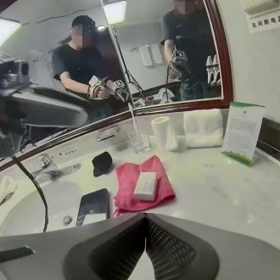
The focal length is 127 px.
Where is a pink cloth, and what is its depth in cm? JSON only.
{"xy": [126, 176], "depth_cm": 33.9}
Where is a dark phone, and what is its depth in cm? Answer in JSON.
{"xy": [93, 206], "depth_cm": 28.2}
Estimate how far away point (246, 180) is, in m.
0.24
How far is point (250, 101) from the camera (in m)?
0.28
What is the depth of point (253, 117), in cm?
24.3
